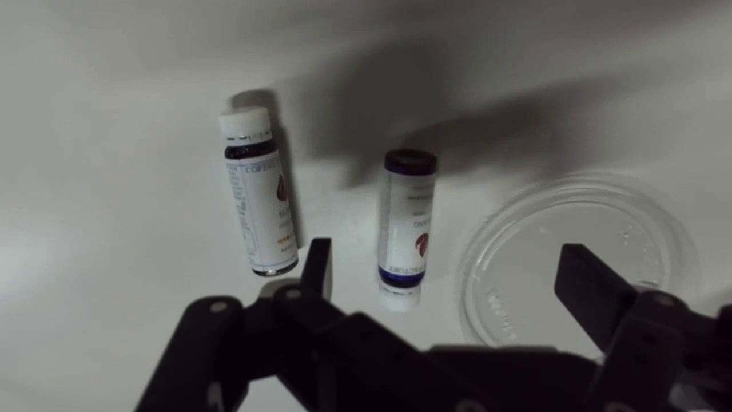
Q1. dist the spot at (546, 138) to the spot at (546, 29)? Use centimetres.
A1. Around 4.8 centimeters, point to point.

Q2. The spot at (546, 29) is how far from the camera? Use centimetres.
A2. 18.0 centimeters, roughly.

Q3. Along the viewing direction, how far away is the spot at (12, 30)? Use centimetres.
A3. 18.4 centimeters or so.

